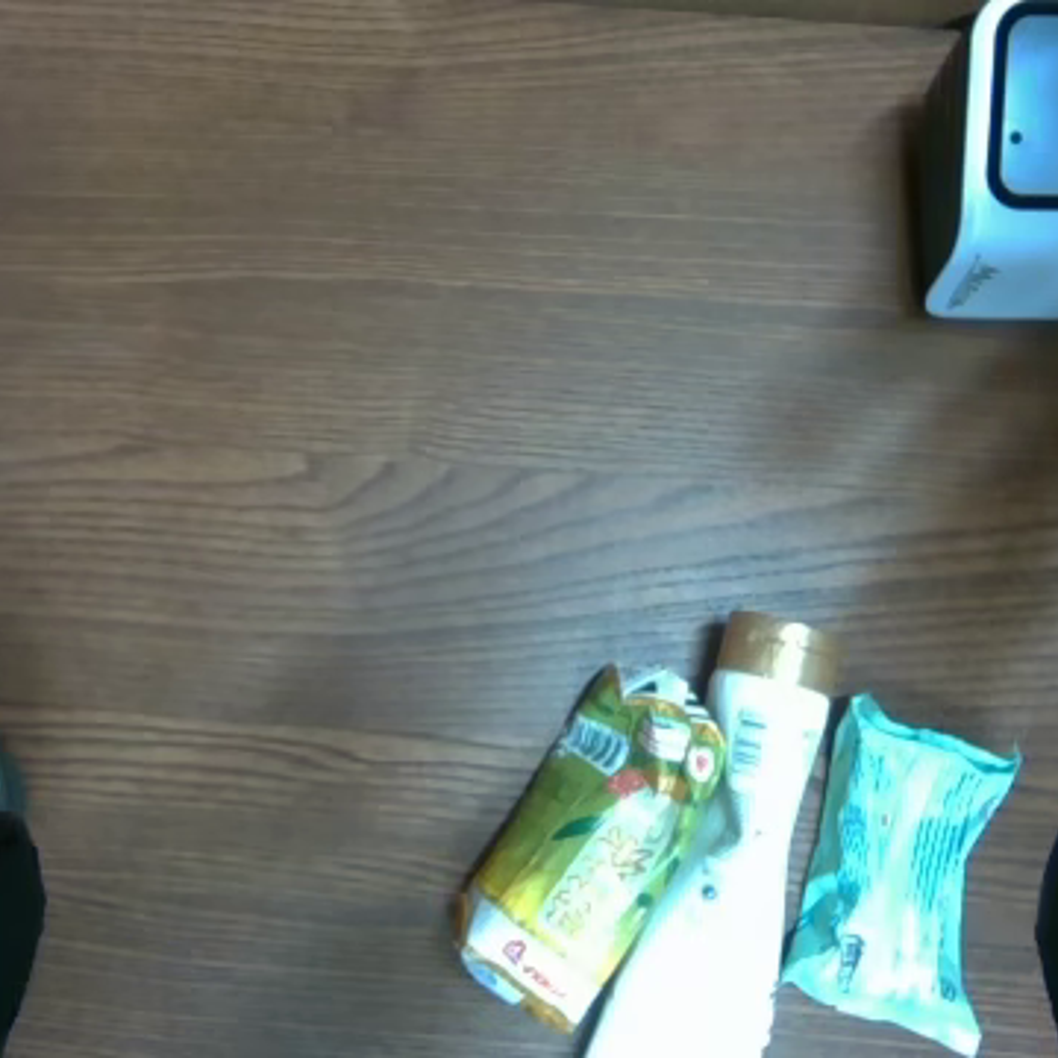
Is the packet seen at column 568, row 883 too wide for a parallel gripper with a 1 inch stroke? Write 1 for yes and 0 for no.
=> 1
Which way must the white barcode scanner move to reach the packet, left or right?
=> left
The gold cap seen at column 786, row 650: which way does the packet have to move to get there, right or left?
=> right
